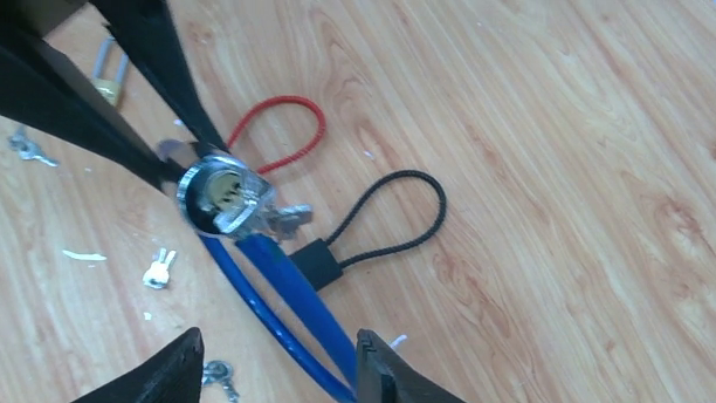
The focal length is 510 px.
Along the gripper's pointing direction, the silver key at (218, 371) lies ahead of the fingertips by 4.1 in.
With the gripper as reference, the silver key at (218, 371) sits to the left.
